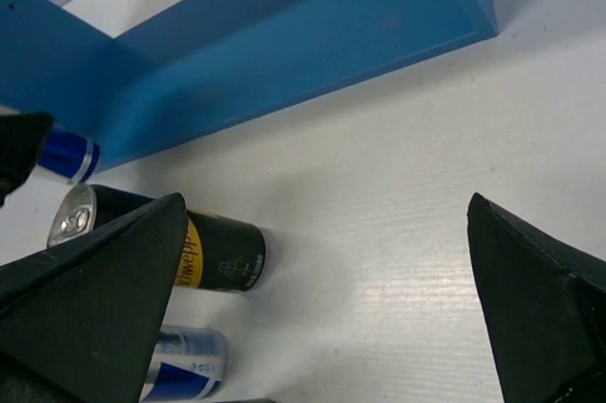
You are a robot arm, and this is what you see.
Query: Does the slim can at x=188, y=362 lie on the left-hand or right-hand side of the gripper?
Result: Left.
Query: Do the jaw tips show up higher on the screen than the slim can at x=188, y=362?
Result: Yes.
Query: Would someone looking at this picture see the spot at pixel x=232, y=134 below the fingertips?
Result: No.
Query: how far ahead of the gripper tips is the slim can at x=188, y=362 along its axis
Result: 2.5 cm.
